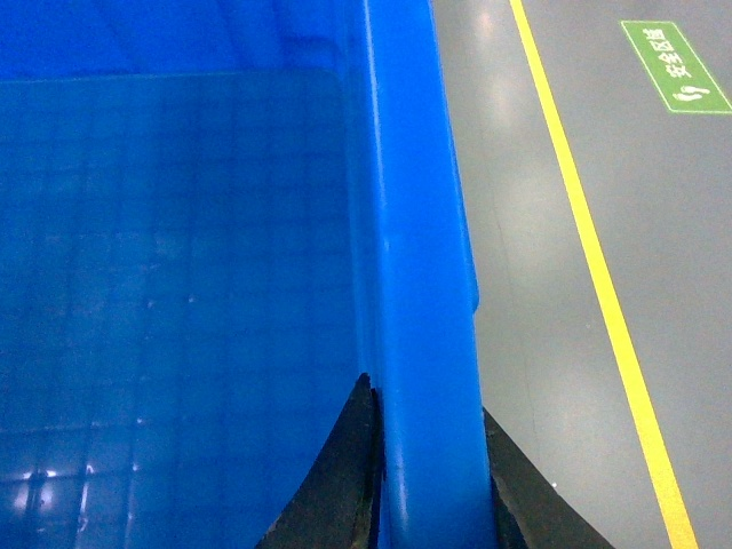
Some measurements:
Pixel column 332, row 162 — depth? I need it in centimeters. From the viewpoint of this photo, pixel column 332, row 162 is 26.7 centimeters away.
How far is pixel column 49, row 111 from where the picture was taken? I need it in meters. Measured from the camera, pixel column 49, row 111 is 0.276 meters away.
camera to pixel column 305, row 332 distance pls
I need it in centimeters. The camera sees pixel column 305, row 332 at a depth of 23.9 centimeters.
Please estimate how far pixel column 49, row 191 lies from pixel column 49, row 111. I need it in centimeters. Straight-line distance, pixel column 49, row 191 to pixel column 49, row 111: 5.6 centimeters.
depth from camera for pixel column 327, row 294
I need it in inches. The depth of pixel column 327, row 294 is 9.7 inches.
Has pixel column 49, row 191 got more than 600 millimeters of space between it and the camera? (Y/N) N
